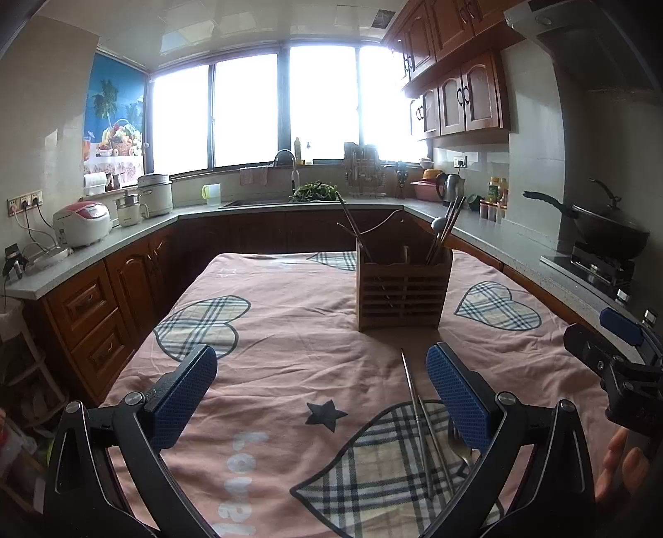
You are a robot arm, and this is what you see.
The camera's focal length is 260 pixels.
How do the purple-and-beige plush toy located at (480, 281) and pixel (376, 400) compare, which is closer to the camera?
not in view
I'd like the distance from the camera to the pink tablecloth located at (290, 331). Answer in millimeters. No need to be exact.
about 404 mm
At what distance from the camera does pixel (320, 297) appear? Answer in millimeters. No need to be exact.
about 514 mm
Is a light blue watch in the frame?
no
